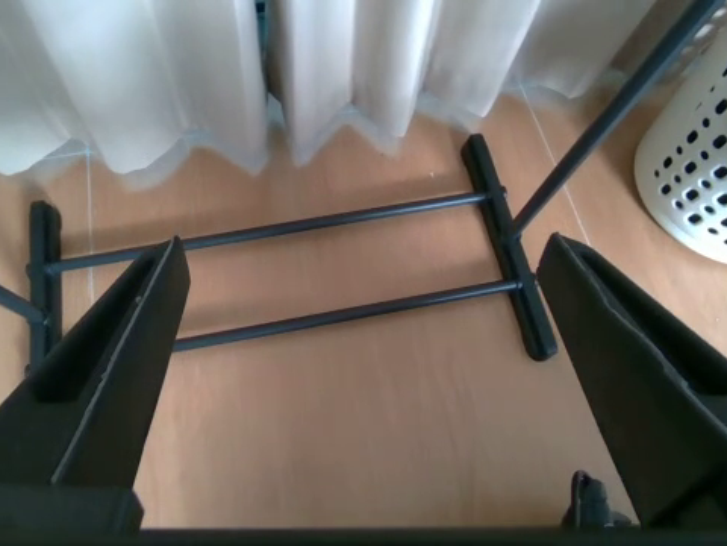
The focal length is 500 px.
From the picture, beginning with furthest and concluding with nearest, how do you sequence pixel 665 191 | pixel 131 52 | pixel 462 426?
pixel 665 191
pixel 462 426
pixel 131 52

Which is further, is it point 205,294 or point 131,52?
point 205,294

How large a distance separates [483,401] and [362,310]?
0.746 ft

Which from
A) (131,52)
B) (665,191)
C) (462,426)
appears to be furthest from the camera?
(665,191)

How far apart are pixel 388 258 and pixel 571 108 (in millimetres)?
484

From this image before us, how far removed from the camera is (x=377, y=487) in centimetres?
69.9

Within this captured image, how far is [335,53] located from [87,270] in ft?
1.702

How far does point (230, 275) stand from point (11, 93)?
407mm

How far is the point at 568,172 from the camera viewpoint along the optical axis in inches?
24.93

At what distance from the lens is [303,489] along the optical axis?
2.261 ft

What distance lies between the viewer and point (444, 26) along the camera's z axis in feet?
2.557

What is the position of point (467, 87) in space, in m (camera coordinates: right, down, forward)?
(0.177, -0.321, 0.866)

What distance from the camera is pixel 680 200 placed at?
2.682 ft

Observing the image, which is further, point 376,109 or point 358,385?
point 376,109

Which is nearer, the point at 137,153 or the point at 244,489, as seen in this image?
the point at 244,489

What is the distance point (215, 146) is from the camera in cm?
86.7

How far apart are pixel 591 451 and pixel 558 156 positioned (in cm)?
51.0

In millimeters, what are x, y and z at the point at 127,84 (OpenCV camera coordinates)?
(-334, -268, 675)

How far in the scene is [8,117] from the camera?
27.53 inches

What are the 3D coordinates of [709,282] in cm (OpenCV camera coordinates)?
(57.8, 1.6, 86.2)

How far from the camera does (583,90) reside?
0.931 metres

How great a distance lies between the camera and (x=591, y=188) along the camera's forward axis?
35.78 inches

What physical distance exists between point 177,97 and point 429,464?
0.679 m
